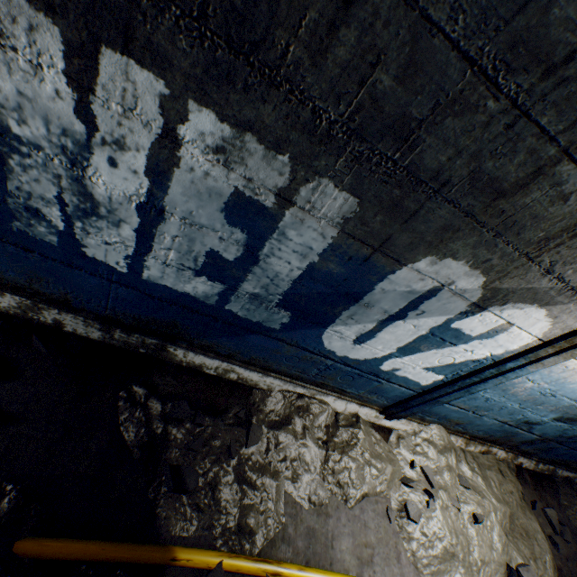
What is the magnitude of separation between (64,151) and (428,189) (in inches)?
56.1

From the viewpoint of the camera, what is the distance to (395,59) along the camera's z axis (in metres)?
0.84

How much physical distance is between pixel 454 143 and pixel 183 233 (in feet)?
3.82

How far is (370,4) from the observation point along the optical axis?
0.76 meters

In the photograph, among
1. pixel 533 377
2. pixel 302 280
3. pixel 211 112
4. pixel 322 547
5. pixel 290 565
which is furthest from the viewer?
pixel 533 377

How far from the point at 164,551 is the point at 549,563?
3659 mm

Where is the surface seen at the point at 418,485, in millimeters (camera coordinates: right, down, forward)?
(1145, 1731, 2535)

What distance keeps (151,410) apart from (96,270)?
0.93 metres

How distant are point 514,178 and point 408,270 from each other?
1.80 feet

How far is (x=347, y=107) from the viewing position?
945 mm

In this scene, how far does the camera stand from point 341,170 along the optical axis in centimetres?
110

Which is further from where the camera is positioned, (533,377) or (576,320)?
(533,377)

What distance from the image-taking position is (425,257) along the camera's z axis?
138cm

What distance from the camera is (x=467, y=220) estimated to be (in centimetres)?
122

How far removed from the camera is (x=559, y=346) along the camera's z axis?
1766 mm

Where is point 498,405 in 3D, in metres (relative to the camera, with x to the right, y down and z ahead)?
(1.83, 1.02, 2.52)

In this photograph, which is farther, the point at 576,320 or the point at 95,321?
the point at 95,321

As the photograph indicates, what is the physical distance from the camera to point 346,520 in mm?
2156

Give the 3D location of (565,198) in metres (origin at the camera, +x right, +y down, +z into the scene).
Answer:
(1.07, -0.34, 1.11)

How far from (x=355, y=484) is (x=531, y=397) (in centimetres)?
161

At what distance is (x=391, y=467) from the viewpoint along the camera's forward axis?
247cm

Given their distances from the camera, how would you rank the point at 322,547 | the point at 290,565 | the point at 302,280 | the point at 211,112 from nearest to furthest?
the point at 211,112
the point at 302,280
the point at 290,565
the point at 322,547

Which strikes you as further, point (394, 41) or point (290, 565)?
point (290, 565)
